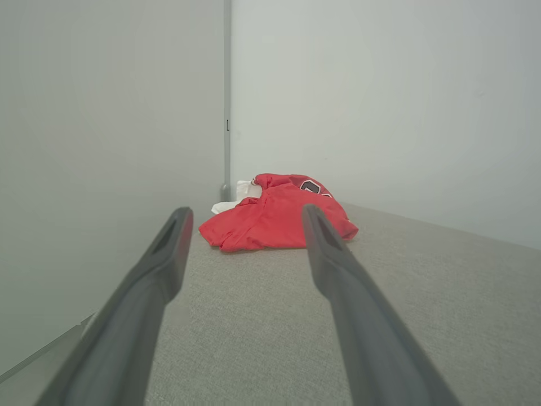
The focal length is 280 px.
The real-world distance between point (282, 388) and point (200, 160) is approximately 681 millimetres.
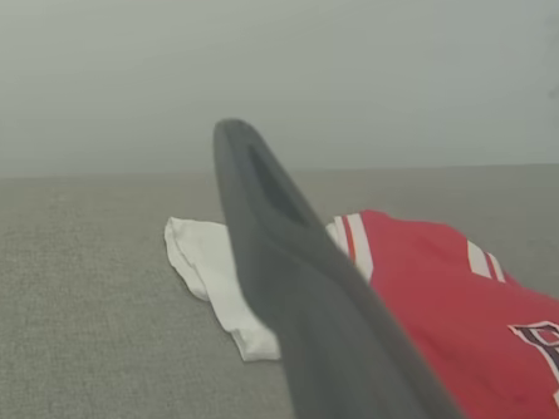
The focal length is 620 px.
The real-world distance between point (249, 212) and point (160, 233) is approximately 351 millimetres.
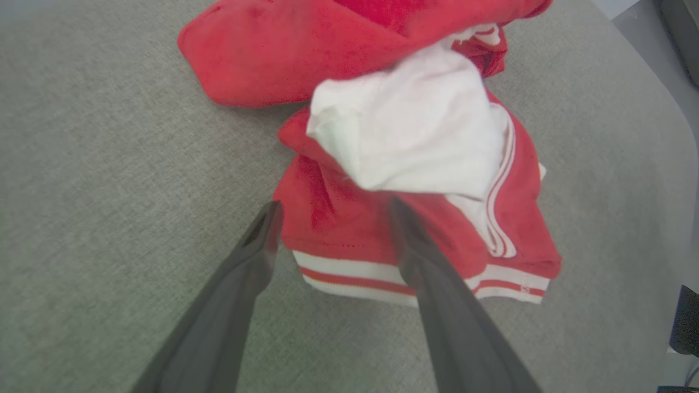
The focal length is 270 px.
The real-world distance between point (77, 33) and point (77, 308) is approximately 141 millimetres.
